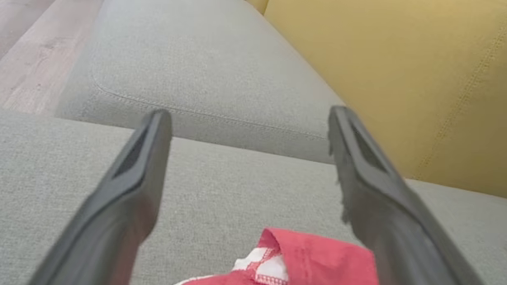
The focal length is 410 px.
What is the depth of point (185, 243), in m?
0.309
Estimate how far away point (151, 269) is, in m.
0.277
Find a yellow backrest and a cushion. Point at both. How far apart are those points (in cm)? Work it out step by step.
Yellow backrest: at (457, 62), depth ≈ 69.2 cm
Cushion: at (186, 54), depth ≈ 75.4 cm
Difference across the image ≈ 47.7 cm
Depth difference = 75.4 - 69.2 = 6.2 cm
Total distance = sqrt(difference across the image^2 + depth difference^2) = sqrt(47.7^2 + 6.2^2) = 48.1 cm
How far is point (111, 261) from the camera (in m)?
0.067
